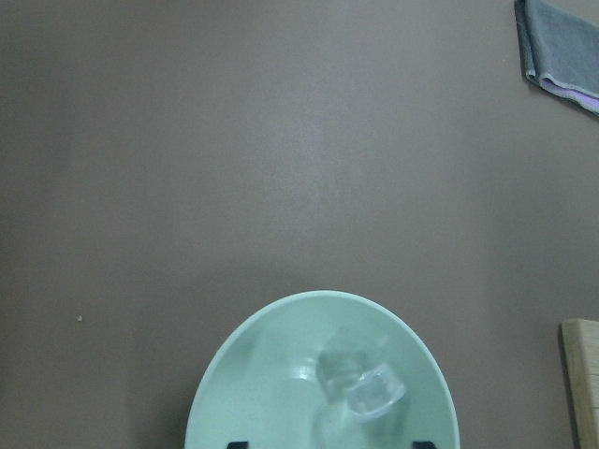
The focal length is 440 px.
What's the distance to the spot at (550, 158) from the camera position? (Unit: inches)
16.2 inches
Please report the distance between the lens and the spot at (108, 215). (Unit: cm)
25.0 centimeters
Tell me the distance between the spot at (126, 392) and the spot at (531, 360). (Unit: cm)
28.0 centimeters
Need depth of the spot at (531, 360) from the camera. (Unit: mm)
323 millimeters
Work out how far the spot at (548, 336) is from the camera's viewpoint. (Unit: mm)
337 millimeters
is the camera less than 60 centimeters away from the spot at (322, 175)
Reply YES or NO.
YES
